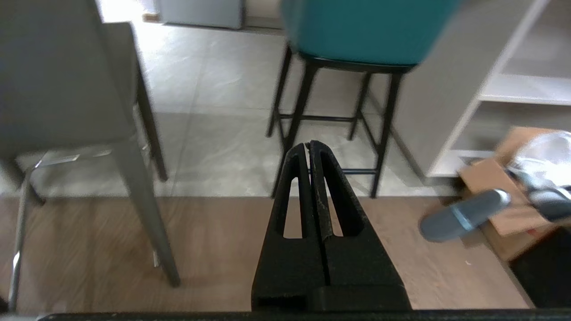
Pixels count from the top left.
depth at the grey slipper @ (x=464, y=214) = 96 cm
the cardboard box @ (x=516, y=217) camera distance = 89 cm
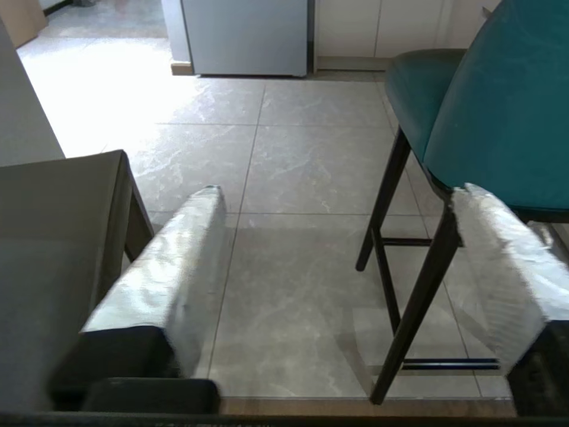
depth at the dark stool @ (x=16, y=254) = 37 cm
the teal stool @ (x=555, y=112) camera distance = 34 cm
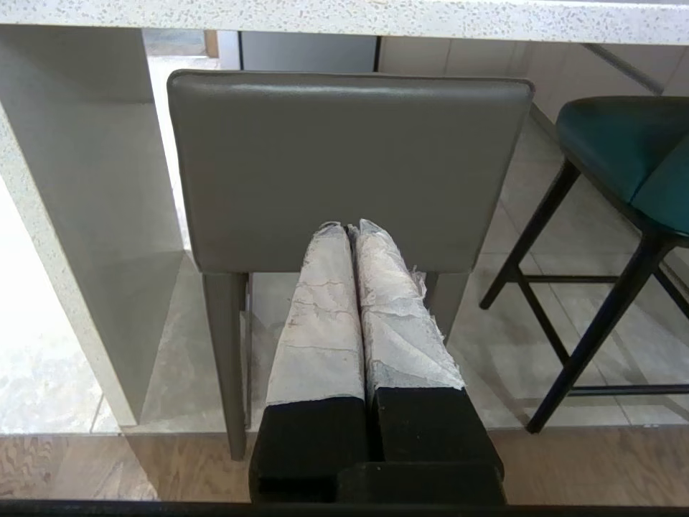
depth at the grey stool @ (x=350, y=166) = 52 cm
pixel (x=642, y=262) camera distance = 81 cm
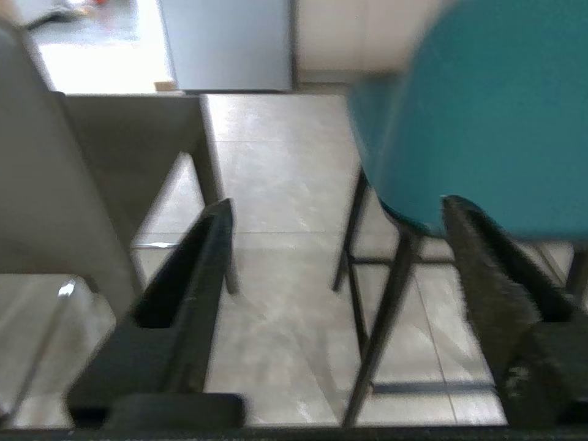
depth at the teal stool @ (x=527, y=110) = 33 cm
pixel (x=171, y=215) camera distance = 135 cm
